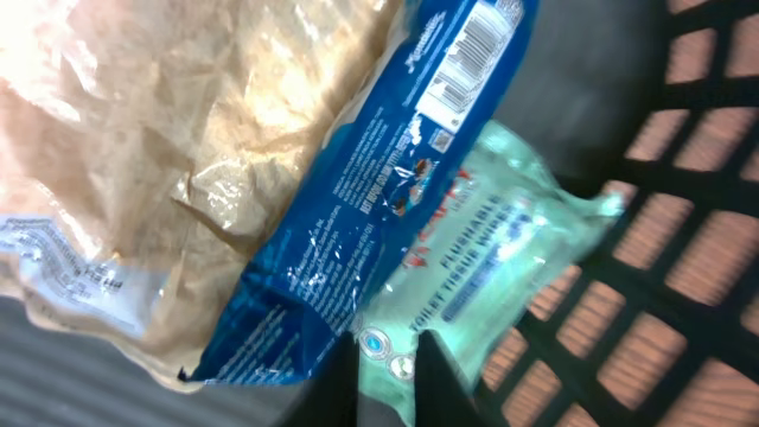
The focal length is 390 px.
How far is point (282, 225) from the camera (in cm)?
13.8
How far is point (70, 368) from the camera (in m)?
0.190
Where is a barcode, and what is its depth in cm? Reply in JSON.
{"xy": [476, 51], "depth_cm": 12.3}
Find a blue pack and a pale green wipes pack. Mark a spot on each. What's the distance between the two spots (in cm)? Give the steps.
Blue pack: at (383, 171), depth ~ 12.9 cm
Pale green wipes pack: at (512, 229), depth ~ 14.3 cm
Offset across the image ~ 5.2 cm
Depth offset = 14.3 - 12.9 = 1.4 cm
Straight-line distance = sqrt(offset across the image**2 + depth offset**2) = sqrt(5.2**2 + 1.4**2) = 5.4 cm
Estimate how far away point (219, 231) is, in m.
0.150
